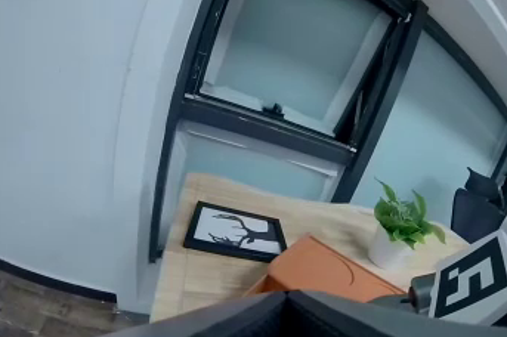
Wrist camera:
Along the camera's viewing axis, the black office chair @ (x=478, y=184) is 1.224m out.
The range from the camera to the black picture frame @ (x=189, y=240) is 0.367m.
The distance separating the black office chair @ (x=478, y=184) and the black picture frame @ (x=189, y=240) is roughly 1.726m.
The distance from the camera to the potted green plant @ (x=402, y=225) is 0.478m.
